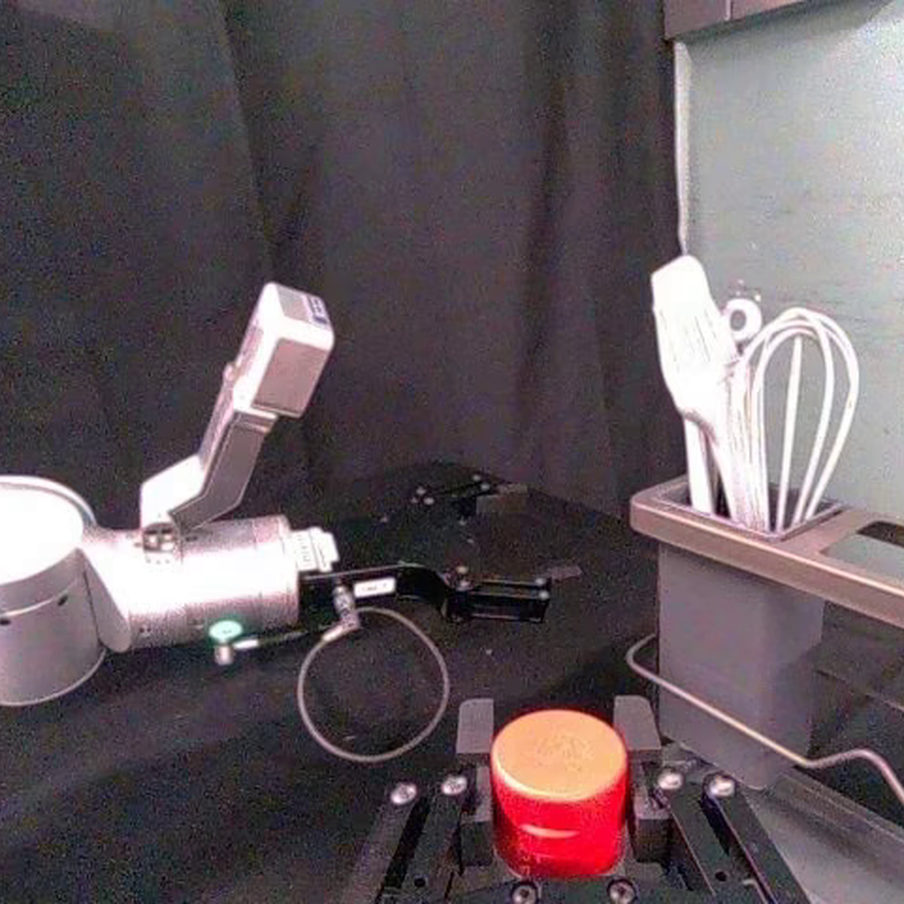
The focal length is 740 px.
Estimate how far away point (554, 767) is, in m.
0.136
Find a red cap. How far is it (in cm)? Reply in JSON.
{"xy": [560, 788], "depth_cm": 13.1}
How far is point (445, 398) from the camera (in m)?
0.898
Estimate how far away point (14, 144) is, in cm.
62.9
